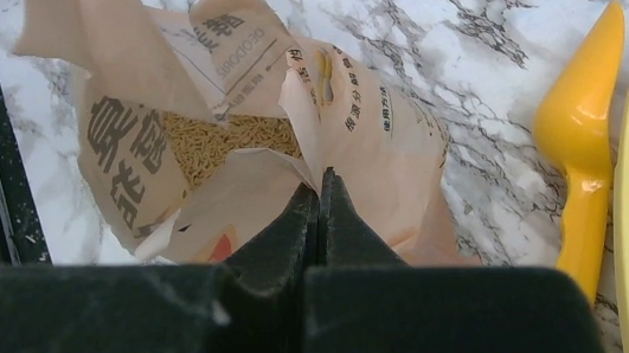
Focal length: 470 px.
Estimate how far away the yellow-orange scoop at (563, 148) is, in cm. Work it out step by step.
True size ~ 4.5 cm
Opposite edges: (536, 146), (608, 152)
Size in pixels = sqrt((608 - 536)**2 + (152 - 146)**2) = 72 px
Depth = focal length * true size / size in pixels = 470 * 4.5 / 72 = 29.4 cm
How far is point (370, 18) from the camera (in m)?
0.391
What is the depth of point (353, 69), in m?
0.193
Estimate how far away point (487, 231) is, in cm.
30.1
